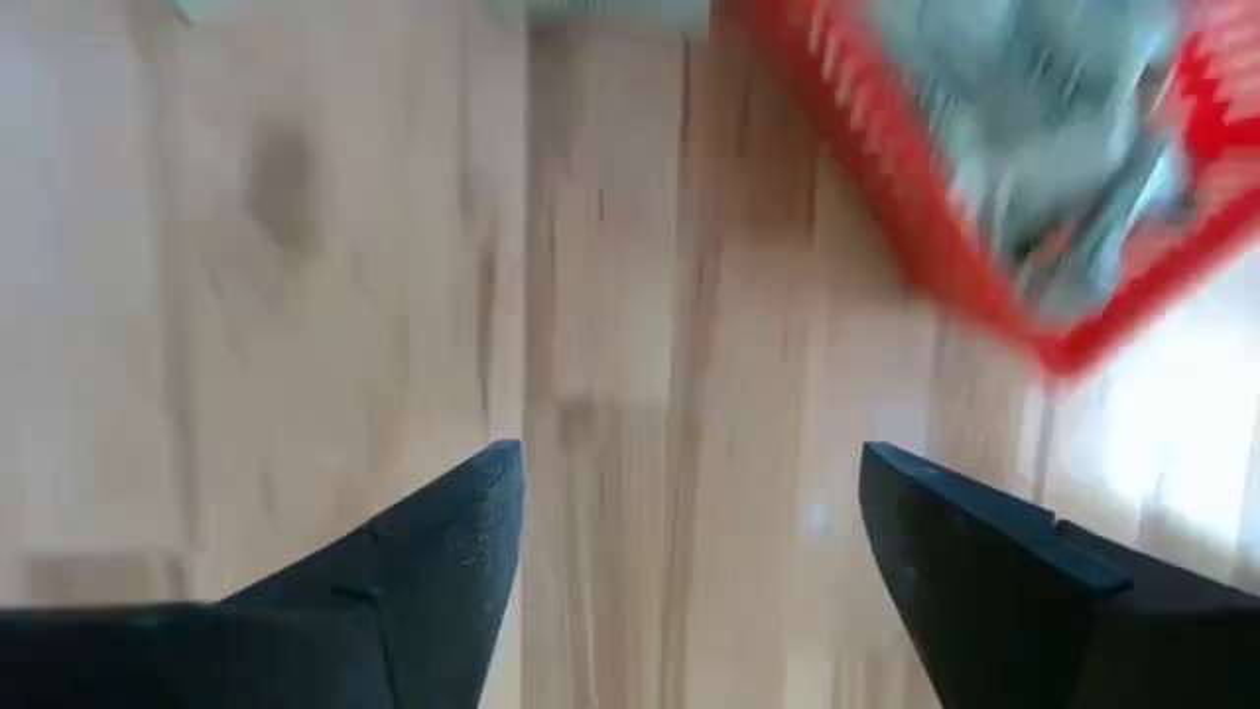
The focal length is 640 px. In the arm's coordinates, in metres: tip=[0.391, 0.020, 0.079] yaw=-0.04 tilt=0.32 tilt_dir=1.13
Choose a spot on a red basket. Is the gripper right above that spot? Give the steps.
Red basket: at (816, 36)
Going straight down, the gripper lands at: (636, 398)
Offset right in the image ~ 0.047 m
Offset up in the image ~ 0.103 m
Image right, in the arm's axes = (cos(yaw), sin(yaw)) = (cos(-0.04), sin(-0.04)) = (0.999, -0.040)
Image up, in the arm's axes = (-sin(yaw), cos(yaw)) = (0.040, 0.999)
Move = offset right * image right + offset up * image up = 0.047 * (0.999, -0.040) + 0.103 * (0.040, 0.999) = (0.051, 0.101) m
New position = tip + move = (0.391, 0.020) + (0.051, 0.101) = (0.442, 0.121) m
Length of the move = sqrt(0.051**2 + 0.101**2) = 0.113 m
Lined up (within 0.02 m)? 0.113 >= 0.02, so no
